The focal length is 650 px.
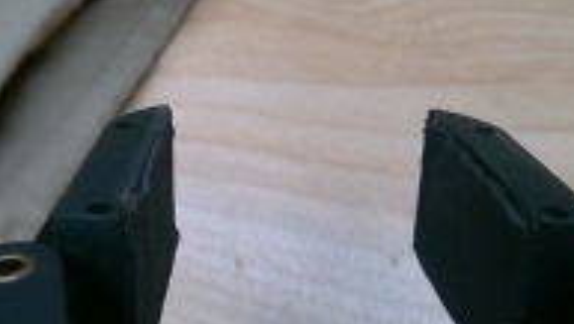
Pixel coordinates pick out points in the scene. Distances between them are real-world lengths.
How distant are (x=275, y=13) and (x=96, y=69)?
5.4cm

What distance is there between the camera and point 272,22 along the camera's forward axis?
0.184 meters

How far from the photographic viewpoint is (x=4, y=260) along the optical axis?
2.72 inches

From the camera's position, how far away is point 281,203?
15.0 centimetres

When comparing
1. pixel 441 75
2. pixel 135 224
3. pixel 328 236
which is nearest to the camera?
pixel 135 224

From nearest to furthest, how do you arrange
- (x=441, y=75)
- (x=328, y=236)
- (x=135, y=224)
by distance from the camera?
(x=135, y=224) < (x=328, y=236) < (x=441, y=75)

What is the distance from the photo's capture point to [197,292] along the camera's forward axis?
5.45 inches

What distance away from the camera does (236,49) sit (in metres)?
0.179

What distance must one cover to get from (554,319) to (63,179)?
0.370 ft

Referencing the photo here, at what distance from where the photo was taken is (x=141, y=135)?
9.4 centimetres

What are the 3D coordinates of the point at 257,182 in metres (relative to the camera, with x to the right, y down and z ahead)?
(-0.007, 0.005, 0.153)

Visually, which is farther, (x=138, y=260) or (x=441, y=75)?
(x=441, y=75)

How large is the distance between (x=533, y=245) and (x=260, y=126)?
0.319ft

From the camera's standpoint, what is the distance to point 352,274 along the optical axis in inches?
5.49

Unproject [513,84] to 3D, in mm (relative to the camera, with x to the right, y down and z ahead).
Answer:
(57, -20, 168)

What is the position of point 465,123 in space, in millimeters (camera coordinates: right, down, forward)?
(26, -6, 98)

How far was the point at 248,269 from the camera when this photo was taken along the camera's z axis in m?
0.141

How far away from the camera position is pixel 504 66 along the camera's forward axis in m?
0.171

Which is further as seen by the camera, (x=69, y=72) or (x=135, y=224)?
(x=69, y=72)

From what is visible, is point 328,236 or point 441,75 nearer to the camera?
point 328,236

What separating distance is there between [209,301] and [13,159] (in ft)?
0.196

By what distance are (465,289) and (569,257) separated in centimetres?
1.8
